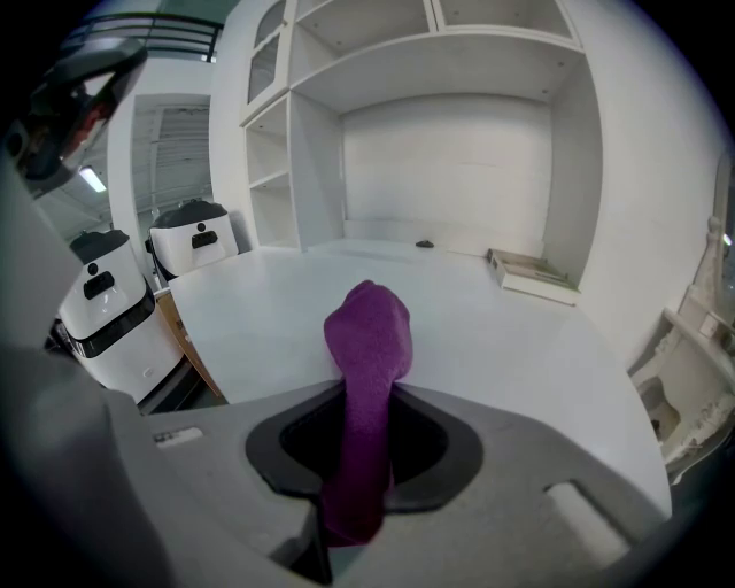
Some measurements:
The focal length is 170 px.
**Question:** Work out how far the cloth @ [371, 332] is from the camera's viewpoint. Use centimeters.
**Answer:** Depth: 10.3cm.

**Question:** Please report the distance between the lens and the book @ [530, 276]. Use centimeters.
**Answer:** Its depth is about 25.0cm.

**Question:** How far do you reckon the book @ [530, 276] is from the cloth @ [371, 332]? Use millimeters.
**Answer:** My estimate is 332mm.

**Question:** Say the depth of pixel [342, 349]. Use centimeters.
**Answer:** Estimated at 10.1cm.

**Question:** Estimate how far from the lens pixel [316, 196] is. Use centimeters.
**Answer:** Looks like 49.8cm.

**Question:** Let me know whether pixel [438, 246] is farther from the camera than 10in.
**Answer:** Yes

